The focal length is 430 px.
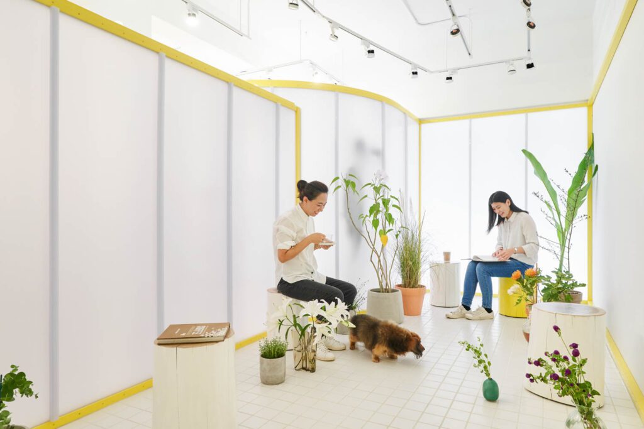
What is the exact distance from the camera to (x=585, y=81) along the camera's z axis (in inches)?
207

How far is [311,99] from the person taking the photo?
14.3 feet

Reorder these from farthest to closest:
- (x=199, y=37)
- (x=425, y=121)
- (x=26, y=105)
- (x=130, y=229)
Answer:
1. (x=425, y=121)
2. (x=199, y=37)
3. (x=130, y=229)
4. (x=26, y=105)

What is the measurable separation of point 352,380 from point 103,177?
1928 mm

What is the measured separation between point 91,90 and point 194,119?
774 millimetres

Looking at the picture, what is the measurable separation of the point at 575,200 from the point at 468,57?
254cm

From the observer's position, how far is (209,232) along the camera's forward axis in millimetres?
3133

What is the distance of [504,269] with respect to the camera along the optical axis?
4.34m

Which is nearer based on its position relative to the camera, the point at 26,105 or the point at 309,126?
the point at 26,105

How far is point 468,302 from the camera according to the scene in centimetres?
454

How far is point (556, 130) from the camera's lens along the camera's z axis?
5.42 meters

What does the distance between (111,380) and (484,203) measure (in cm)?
493

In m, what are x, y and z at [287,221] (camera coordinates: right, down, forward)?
(-0.25, 0.05, 3.15)

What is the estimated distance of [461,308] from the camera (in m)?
4.51

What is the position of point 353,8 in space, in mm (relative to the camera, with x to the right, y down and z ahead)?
(372, -2462, 5188)

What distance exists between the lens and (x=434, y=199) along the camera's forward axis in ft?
20.4

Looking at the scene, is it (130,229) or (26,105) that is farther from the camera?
(130,229)

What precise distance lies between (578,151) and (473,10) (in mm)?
2123

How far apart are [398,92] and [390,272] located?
10.4 feet

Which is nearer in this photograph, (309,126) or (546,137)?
(309,126)

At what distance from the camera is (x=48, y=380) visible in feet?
6.97

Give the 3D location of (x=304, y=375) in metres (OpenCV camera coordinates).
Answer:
(-0.11, 1.07, 2.88)

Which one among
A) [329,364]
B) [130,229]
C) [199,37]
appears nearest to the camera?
[130,229]
